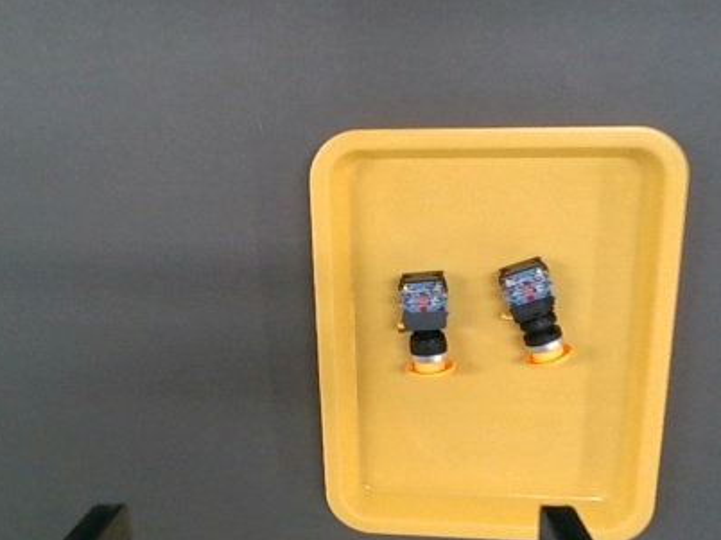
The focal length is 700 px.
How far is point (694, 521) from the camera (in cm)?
58.3
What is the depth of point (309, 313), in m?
0.574
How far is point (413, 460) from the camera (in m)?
0.599
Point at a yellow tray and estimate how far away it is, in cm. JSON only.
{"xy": [506, 196], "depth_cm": 52.6}
